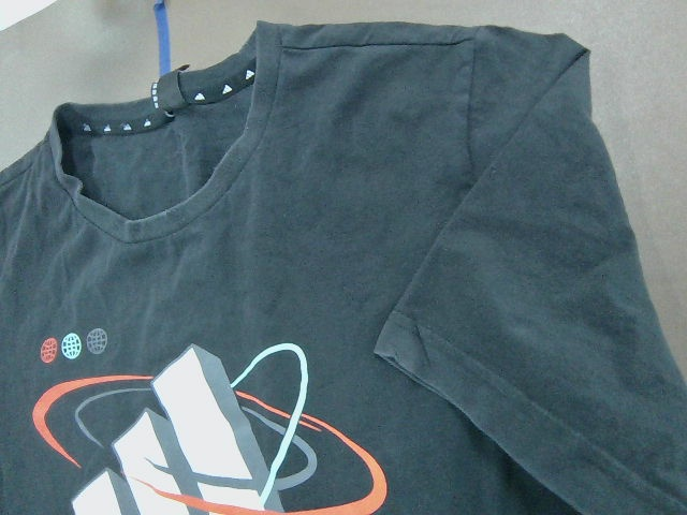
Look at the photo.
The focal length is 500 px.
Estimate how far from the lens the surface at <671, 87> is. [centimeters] Around 24.1 centimetres
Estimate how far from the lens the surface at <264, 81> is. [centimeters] Around 31.7 centimetres
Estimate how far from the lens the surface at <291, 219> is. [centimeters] Around 30.0 centimetres
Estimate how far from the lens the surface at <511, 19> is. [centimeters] Around 27.8 centimetres
